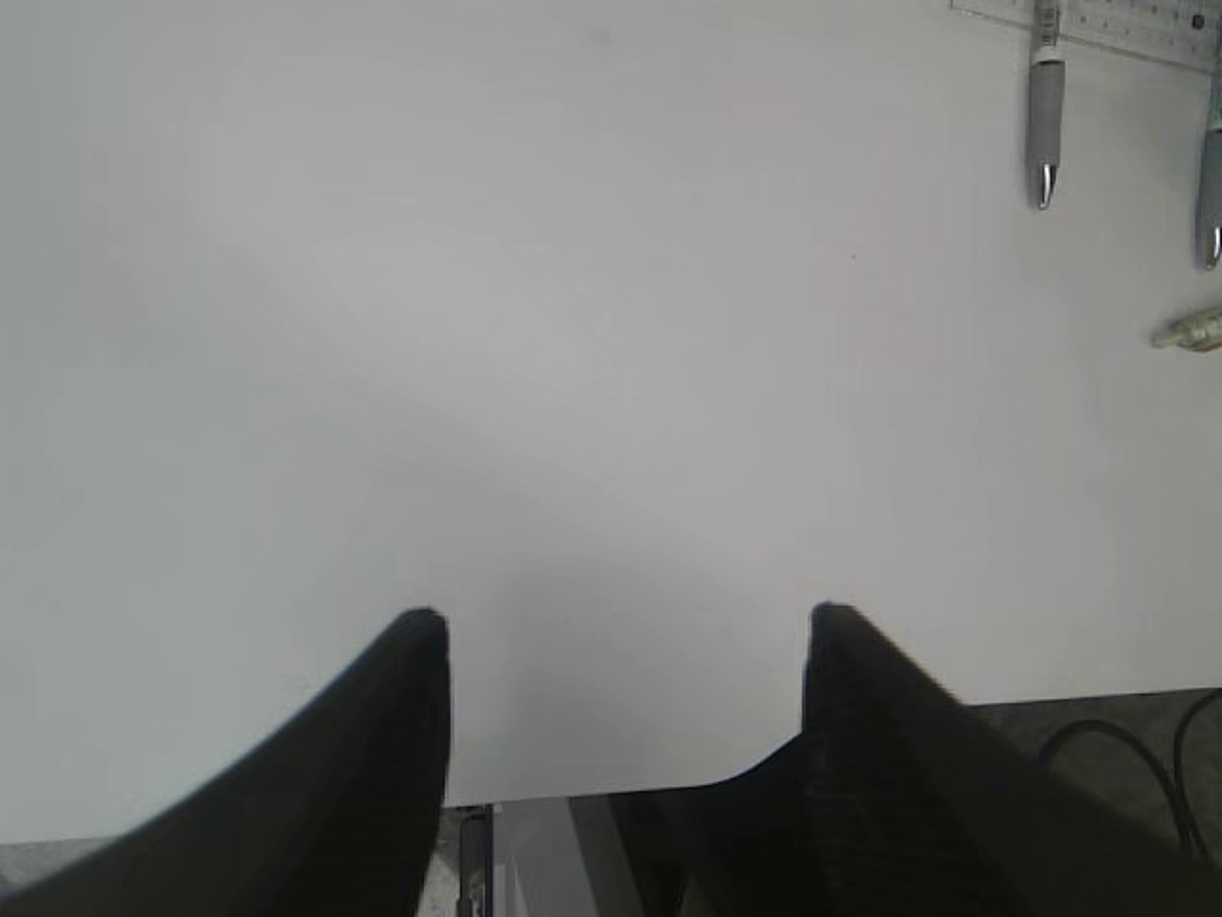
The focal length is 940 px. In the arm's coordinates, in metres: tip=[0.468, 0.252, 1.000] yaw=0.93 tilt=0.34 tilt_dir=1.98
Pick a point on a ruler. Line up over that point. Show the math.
Ruler: pixel (1165, 29)
Where the gripper would land: (511, 464)
Error right in the image ≈ 0.260 m
Error up in the image ≈ 0.173 m
Image right, in the arm's axes = (cos(yaw), sin(yaw)) = (cos(0.93), sin(0.93)) = (0.598, 0.802)
Image up, in the arm's axes = (-sin(yaw), cos(yaw)) = (-0.802, 0.598)
Move = error right · image right + error up · image up = 0.260 · (0.598, 0.802) + 0.173 · (-0.802, 0.598) = (0.017, 0.312) m
Goal = tip + move = (0.468, 0.252) + (0.017, 0.312) = (0.485, 0.564) m
Length of the move = √(0.017² + 0.312²) = 0.312 m
Lined up before moving (within 0.02 m)? 0.312 ≥ 0.02, so no
